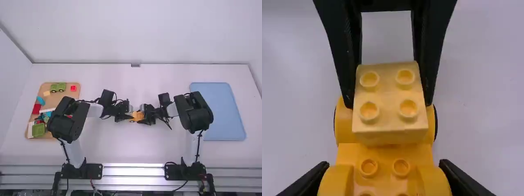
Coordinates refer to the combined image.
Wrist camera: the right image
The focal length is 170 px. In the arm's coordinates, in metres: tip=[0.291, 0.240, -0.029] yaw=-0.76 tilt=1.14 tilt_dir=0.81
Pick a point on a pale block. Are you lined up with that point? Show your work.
Pale block: pixel (389, 98)
Where the gripper would land if lowered straight down: (385, 170)
Error right in the picture: about 0.002 m
Error up in the picture: about 0.023 m
Picture right, in the arm's axes = (cos(yaw), sin(yaw)) = (cos(-0.76), sin(-0.76)) = (0.725, -0.689)
Picture up, in the arm's axes = (-sin(yaw), cos(yaw)) = (0.689, 0.725)
Move = error right * picture right + error up * picture up = 0.002 * (0.725, -0.689) + 0.023 * (0.689, 0.725) = (0.017, 0.015) m
Target = tip + move = (0.291, 0.240) + (0.017, 0.015) = (0.308, 0.255) m
Distance to move = sqrt(0.017^2 + 0.015^2) = 0.023 m
Lined up (within 0.02 m)? 0.023 >= 0.02, so no
